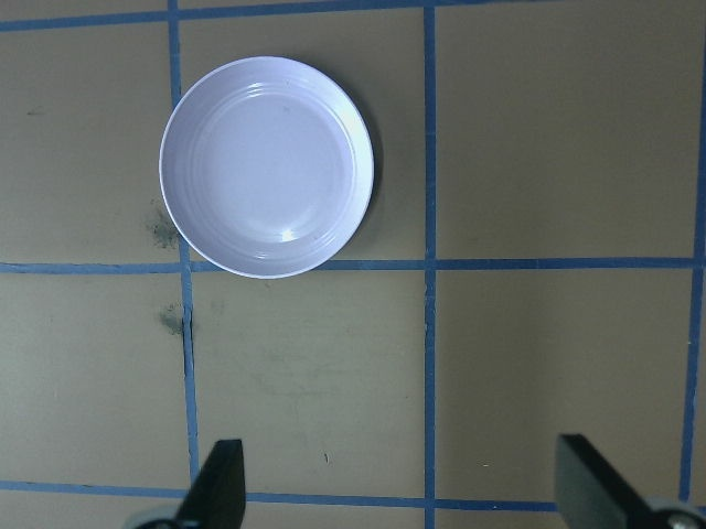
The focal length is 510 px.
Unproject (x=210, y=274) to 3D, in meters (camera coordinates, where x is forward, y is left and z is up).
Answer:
(0.507, 0.148, -0.013)

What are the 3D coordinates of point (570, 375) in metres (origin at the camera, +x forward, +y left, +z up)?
(0.482, -0.200, -0.108)

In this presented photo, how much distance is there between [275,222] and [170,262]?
116mm

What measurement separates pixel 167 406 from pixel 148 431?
0.036m

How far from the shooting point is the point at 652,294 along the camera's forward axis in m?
0.468

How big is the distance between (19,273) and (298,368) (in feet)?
1.009

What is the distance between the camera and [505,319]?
19.02 inches

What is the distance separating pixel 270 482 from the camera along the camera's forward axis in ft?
1.713

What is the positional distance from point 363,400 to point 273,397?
91 mm

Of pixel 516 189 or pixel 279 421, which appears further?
pixel 279 421

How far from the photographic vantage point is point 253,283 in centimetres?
50.4

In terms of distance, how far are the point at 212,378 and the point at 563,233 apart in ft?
1.214

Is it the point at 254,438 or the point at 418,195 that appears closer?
the point at 418,195

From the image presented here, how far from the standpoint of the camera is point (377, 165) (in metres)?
0.481

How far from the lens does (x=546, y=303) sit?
478 mm

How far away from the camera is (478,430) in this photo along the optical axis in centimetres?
49.6

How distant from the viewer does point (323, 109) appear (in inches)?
18.63

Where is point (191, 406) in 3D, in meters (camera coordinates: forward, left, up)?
(0.523, 0.172, -0.149)

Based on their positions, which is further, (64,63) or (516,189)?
(64,63)

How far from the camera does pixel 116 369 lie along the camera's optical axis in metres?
0.527

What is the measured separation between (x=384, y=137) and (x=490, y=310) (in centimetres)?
19.2
